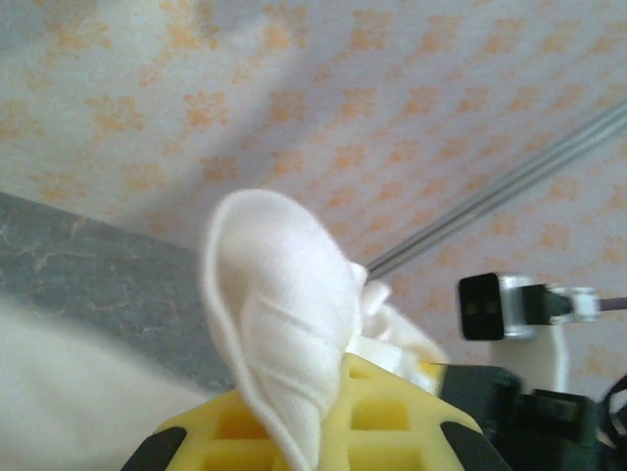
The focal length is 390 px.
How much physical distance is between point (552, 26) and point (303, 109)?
1.084ft

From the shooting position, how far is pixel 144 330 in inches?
18.54

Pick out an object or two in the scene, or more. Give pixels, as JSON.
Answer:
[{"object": "t-shirt", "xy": [278, 324]}]

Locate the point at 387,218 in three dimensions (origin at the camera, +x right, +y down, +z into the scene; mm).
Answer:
(152, -35, 745)

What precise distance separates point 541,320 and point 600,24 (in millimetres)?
498

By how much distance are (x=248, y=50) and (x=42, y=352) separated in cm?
36.0

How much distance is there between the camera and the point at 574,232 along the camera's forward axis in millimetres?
685

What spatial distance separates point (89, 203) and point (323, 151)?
0.313 metres

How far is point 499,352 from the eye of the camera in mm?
231

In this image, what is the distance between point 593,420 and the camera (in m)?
0.176

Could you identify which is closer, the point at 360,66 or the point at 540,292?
the point at 540,292

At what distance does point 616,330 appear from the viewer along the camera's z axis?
2.011ft

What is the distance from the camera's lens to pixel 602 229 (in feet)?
2.171

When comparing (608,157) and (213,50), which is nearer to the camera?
(213,50)

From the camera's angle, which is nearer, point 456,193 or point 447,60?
point 447,60

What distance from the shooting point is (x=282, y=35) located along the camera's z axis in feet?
1.266

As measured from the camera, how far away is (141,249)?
53.9 cm

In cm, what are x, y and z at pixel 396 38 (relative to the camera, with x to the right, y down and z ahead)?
(9.8, -22.0, 42.8)
